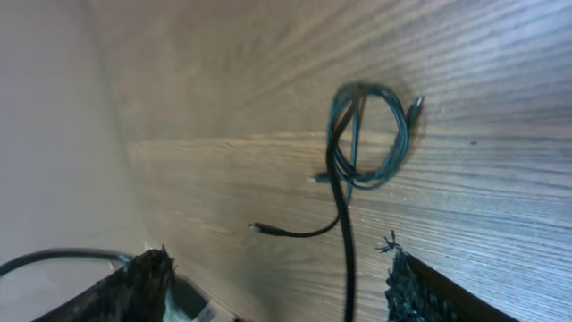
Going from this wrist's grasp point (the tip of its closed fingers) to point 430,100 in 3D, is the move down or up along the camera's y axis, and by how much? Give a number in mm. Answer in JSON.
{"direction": "up", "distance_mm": 83}

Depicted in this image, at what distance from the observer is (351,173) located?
12.01 inches

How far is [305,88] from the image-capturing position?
0.32m

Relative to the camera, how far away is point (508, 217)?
217 mm

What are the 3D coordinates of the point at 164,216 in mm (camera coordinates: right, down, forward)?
(-298, 143, 721)

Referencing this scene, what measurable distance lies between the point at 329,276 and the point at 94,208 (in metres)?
0.70

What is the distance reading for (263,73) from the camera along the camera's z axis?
35.9 cm

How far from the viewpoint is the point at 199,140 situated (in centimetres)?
50.6

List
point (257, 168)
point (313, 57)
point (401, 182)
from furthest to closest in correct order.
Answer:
point (257, 168) > point (313, 57) > point (401, 182)

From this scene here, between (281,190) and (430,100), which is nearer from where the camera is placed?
(430,100)

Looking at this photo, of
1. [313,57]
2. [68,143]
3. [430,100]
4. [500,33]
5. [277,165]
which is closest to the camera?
[500,33]

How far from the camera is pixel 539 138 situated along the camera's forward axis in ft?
0.64

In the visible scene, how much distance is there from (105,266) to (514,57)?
95.7 cm

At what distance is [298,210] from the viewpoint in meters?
0.38

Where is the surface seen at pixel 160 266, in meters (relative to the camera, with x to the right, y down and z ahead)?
(-0.037, 0.032, 0.087)

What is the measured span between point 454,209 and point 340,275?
0.543 ft

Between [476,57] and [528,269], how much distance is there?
0.16 m

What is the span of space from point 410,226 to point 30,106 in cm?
83.6

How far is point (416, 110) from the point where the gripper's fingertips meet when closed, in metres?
0.20

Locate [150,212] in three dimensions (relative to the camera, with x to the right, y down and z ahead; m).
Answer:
(-0.361, 0.144, 0.785)

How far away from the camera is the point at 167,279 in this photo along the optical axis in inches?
3.65

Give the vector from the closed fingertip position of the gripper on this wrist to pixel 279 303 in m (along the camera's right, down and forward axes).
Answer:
(-0.006, 0.194, 0.364)

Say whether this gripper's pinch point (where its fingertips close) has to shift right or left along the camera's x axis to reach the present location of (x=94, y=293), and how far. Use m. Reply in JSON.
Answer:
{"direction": "left", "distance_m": 0.041}

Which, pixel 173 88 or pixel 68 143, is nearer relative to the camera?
pixel 173 88

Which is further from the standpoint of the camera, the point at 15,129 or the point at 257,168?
the point at 15,129

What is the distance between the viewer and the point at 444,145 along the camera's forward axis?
23.6cm

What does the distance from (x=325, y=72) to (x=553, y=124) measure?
18.5cm
